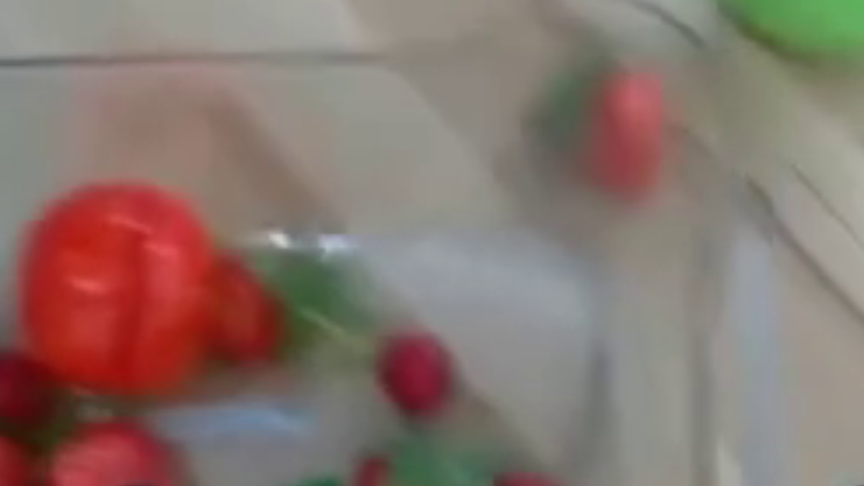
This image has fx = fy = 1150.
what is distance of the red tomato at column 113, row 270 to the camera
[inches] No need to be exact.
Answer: I'd say 11 inches.
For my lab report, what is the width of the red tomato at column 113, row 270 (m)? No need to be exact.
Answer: Best guess: 0.04 meters.
